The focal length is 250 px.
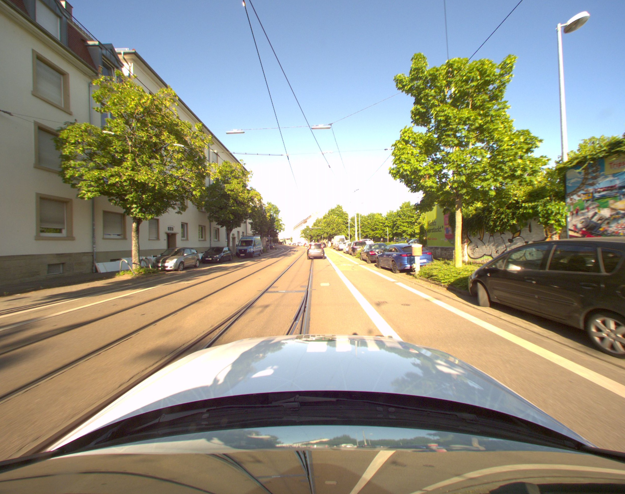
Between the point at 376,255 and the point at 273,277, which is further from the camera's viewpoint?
the point at 376,255

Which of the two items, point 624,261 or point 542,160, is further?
point 542,160

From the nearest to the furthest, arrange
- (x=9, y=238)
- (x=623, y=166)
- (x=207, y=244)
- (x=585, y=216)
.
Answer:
(x=623, y=166) → (x=585, y=216) → (x=9, y=238) → (x=207, y=244)

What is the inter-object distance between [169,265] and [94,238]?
13.0 ft

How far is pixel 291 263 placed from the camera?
62.4 ft

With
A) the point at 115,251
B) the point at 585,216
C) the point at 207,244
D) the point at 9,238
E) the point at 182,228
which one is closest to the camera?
the point at 585,216

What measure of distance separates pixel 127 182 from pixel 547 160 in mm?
16191

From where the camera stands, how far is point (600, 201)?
6508 millimetres

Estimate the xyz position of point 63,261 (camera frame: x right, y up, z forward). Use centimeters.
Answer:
(-1204, -70, 1190)

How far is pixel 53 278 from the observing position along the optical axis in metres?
11.5

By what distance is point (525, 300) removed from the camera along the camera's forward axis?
4489 millimetres

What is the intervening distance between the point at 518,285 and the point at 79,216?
18.1 m

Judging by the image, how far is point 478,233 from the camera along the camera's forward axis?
37.5 feet

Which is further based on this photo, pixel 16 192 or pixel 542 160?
pixel 16 192

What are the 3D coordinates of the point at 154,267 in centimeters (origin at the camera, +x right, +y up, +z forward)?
(-964, -124, 1501)

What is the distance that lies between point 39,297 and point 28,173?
5879 mm

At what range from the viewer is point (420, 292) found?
7.59m

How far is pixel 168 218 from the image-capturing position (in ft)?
67.6

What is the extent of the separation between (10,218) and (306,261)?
16.0 m

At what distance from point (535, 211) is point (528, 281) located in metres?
5.47

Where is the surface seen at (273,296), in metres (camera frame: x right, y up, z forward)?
(-1.16, -1.43, 7.27)

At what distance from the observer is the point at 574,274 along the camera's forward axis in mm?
3657

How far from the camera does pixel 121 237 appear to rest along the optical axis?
15781 mm
